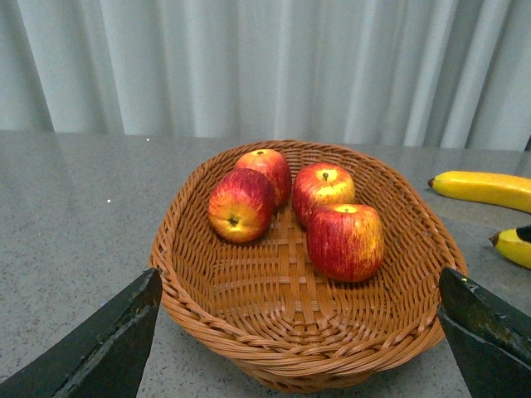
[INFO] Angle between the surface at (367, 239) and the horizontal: 65 degrees
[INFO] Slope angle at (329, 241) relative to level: 68 degrees
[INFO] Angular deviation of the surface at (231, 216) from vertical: 2 degrees
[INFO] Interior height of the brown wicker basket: 58 millimeters
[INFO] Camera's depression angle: 29 degrees
